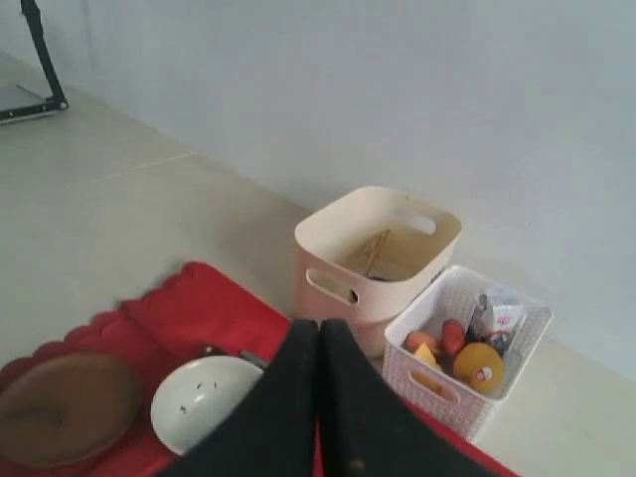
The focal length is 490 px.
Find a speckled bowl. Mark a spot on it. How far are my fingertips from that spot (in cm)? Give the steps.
Where the fingertips would meet: at (313, 348), depth: about 12.0 cm
Speckled bowl: at (204, 390), depth: about 56.4 cm
Ahead = object depth - fingertip depth = 56.4 - 12.0 = 44.4 cm
Right of the fingertips: about -12.7 cm
Down from the fingertips: about 16.4 cm
Total distance = sqrt(ahead^2 + right^2 + down^2) = sqrt(44.4^2 + (-12.7)^2 + 16.4^2) = 49.0 cm
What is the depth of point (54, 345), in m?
0.624
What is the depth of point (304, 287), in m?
0.658
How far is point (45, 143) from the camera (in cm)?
113.8
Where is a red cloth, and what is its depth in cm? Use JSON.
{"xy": [157, 332], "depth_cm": 64.8}
